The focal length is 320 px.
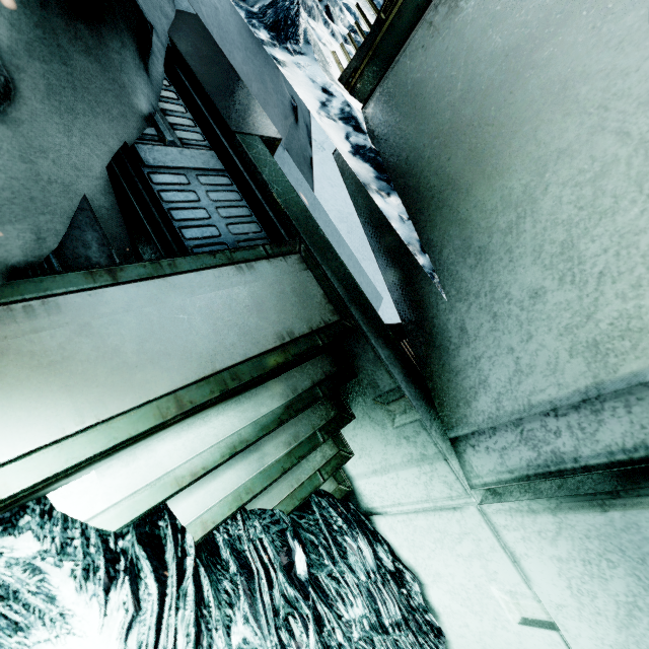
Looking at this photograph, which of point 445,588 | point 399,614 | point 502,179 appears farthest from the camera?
point 445,588

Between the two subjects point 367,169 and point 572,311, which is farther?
point 367,169

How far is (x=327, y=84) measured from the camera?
164cm

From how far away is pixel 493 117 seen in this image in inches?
44.2

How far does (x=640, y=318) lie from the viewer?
2.67 feet

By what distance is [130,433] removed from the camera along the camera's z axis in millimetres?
704

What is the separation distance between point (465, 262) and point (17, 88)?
137cm

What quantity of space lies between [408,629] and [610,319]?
123 centimetres

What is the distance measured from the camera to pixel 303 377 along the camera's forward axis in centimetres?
120

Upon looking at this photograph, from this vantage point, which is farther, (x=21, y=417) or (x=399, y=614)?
(x=399, y=614)

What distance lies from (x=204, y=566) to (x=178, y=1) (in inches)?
102

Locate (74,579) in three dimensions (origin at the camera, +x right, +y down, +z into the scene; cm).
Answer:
(-48, 48, 62)

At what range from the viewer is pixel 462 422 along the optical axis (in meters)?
1.19

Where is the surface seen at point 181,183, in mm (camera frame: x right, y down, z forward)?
(-522, -514, 1180)

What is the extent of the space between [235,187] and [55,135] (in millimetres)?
585

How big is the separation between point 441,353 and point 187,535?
1030 mm

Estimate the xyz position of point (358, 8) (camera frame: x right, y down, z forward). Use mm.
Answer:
(205, -1906, 1958)

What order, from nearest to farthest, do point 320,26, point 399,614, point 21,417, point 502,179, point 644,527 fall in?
point 21,417, point 644,527, point 502,179, point 399,614, point 320,26

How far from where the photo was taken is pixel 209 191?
1237mm

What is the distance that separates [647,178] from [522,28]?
663mm

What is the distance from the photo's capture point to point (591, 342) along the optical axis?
2.92 feet

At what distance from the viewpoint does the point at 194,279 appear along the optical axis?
0.98 m
